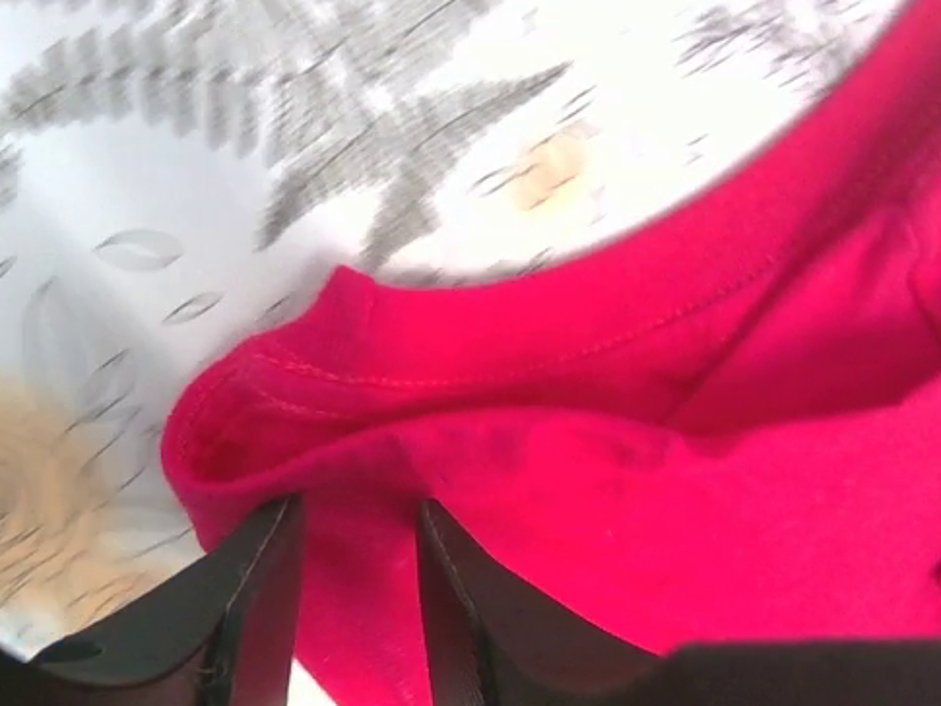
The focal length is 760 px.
| sideways alignment to the red cloth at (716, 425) | Right: 7.4 cm |
| the red cloth ahead of fingertips along the gripper's axis | 1.6 cm |
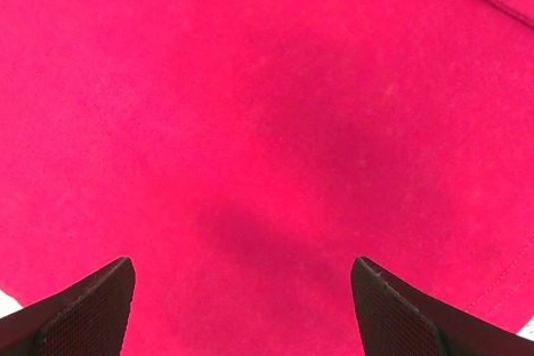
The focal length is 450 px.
| the red cloth at (243, 112) ahead of fingertips along the gripper's axis | 7.8 cm |
